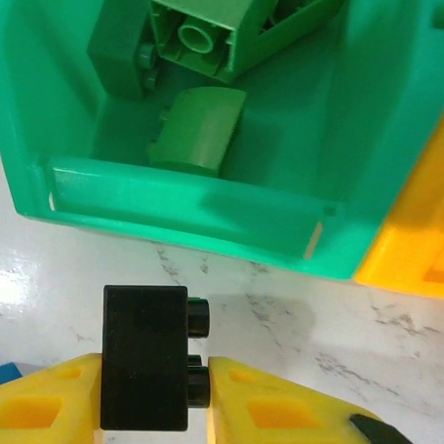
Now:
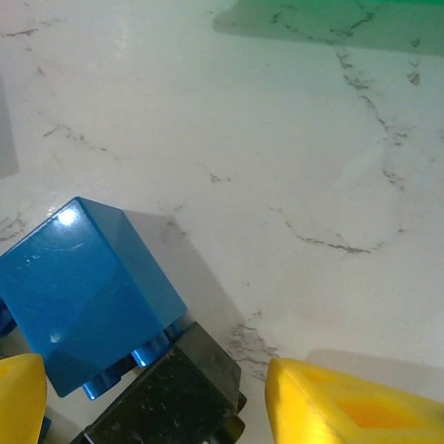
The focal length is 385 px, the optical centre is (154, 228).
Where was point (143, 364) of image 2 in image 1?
out of view
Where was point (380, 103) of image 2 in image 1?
[185, 285]
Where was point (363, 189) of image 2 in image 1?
hidden
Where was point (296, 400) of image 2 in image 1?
on the gripper
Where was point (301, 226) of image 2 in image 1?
hidden
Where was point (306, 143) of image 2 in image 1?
hidden
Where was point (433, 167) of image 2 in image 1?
[218, 329]
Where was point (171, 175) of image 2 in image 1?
[49, 335]
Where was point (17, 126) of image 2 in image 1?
out of view
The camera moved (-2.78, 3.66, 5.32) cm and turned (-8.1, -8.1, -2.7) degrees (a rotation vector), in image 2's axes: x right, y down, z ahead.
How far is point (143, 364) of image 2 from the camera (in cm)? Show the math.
In image 1: out of view, so can't triangulate
Estimated depth ≈ 9.0 cm
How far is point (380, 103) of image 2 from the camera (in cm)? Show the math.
In image 1: (185, 285)
Lens distortion: small
With the camera's turn undone = (185, 285) rotated by (8.1, 8.1, 2.7) degrees = (239, 233)
Shift in x = 239 - 380 = -141 px
Pixels from centre = 239 - 154 = 85 px
Depth = (focal length * move right - pixels from centre * move ahead) / shift = (385 * (-2.78) - 85 * 5.32) / (-141) = (-1070.3 - 452.2) / (-141) = -1522.5 / (-141) = 10.8 cm
